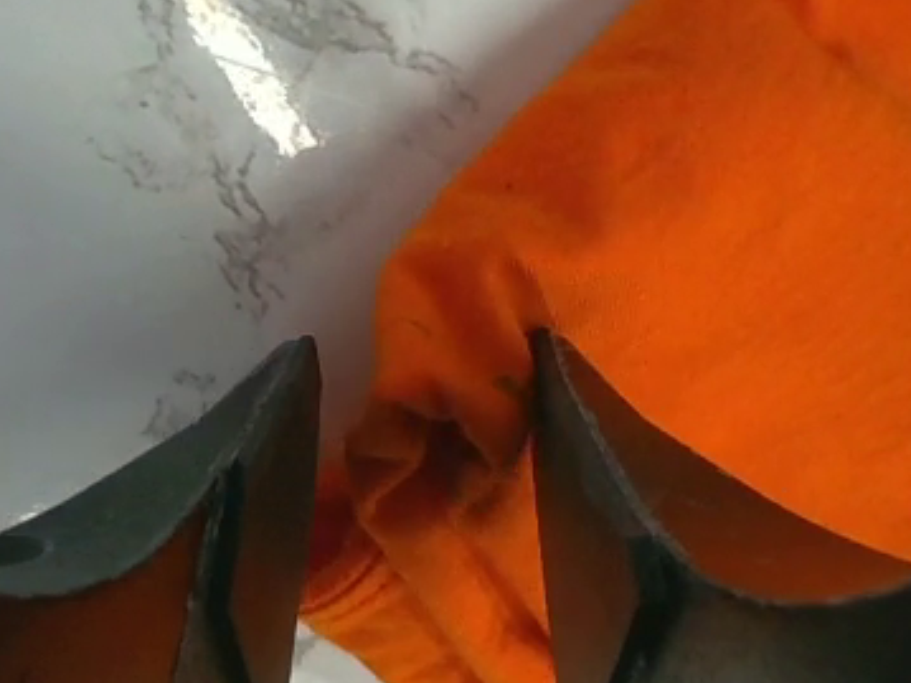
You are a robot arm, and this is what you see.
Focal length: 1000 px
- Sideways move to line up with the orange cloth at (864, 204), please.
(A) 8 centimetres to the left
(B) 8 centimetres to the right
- (B)
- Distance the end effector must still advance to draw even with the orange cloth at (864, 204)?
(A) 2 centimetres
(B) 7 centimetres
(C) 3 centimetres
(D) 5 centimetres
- (C)
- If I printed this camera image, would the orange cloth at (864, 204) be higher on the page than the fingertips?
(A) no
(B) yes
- (B)
